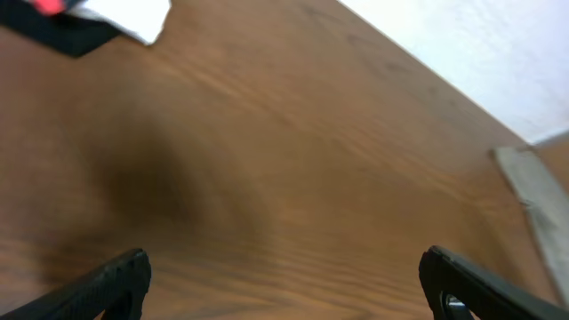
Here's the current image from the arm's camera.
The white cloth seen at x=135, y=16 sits 0.230 m from the gripper's fingertips.
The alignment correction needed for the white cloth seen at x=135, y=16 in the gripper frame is 0.119 m to the left and 0.075 m up.
